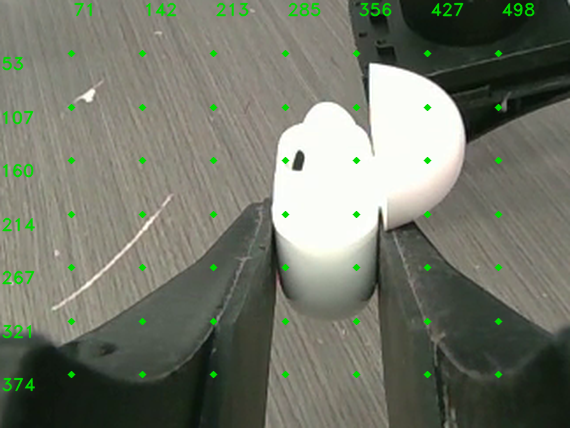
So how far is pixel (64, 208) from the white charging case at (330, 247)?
256 mm
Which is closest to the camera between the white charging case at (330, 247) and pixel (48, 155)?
the white charging case at (330, 247)
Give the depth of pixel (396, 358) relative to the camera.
103 mm
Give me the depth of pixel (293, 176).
131 mm
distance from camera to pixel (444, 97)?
135 mm
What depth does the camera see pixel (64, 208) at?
351 mm
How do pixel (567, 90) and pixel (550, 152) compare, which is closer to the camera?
pixel (567, 90)
